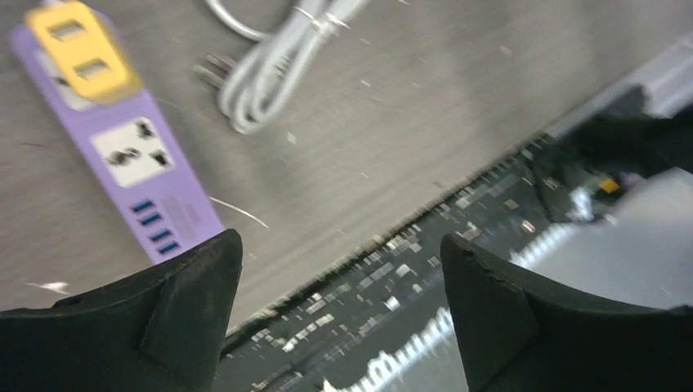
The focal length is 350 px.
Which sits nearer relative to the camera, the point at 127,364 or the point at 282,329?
the point at 127,364

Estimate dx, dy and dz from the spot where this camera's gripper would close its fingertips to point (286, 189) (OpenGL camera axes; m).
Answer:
(-0.046, 0.025, -0.135)

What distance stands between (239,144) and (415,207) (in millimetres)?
169

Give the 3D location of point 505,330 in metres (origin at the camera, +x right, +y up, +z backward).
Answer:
(0.041, -0.034, -0.089)

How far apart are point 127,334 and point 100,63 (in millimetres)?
149

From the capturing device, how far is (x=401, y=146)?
12.60 inches

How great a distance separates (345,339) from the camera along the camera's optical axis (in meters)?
0.325

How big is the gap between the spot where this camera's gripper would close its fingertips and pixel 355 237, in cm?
16.7

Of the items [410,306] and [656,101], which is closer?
[410,306]

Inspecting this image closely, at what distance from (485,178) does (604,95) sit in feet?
0.660

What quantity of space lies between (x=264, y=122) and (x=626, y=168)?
367 mm

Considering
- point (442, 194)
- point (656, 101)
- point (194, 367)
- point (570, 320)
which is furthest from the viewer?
point (656, 101)

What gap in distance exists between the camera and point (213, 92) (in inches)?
9.97

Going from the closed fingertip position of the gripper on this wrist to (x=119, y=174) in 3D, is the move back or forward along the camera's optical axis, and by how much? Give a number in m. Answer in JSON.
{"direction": "forward", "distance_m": 0.062}

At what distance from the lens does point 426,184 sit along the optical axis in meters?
0.336

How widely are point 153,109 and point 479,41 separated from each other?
0.291 m

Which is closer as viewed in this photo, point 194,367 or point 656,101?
point 194,367

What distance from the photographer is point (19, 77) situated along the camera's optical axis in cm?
21.0

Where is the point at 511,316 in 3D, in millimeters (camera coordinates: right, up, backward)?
(41, -29, -86)

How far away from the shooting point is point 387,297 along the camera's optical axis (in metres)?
0.337

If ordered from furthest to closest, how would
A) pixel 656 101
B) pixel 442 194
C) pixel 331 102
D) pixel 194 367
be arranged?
pixel 656 101
pixel 442 194
pixel 331 102
pixel 194 367

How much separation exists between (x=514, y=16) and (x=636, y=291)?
0.435m

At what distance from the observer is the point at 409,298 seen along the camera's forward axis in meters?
0.346

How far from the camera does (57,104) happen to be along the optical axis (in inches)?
7.70

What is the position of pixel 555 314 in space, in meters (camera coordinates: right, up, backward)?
(0.041, -0.023, -0.069)

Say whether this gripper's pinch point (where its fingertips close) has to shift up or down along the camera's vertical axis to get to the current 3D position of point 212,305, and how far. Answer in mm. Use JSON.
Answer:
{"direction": "down", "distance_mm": 18}

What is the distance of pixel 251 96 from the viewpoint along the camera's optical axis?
24.9 cm
